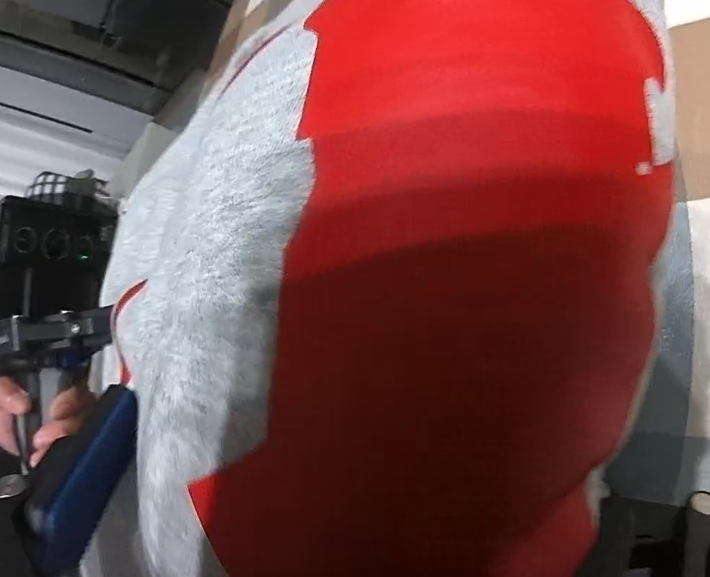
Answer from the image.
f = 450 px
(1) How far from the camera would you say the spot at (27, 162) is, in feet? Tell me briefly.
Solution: Roughly 8.5 feet from the viewpoint.
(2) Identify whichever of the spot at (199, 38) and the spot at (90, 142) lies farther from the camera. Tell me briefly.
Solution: The spot at (90, 142).
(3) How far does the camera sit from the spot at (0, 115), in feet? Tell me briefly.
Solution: About 7.8 feet from the camera.
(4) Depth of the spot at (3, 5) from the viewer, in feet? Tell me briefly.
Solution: 4.6 feet, roughly.
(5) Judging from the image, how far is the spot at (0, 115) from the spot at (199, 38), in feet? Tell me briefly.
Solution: ~6.6 feet
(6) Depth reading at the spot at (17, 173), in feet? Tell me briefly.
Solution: Around 8.4 feet.
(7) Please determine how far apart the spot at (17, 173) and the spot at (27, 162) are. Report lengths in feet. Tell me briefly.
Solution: Around 0.4 feet, point to point.
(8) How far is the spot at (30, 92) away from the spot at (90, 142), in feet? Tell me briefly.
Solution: Just about 2.4 feet.
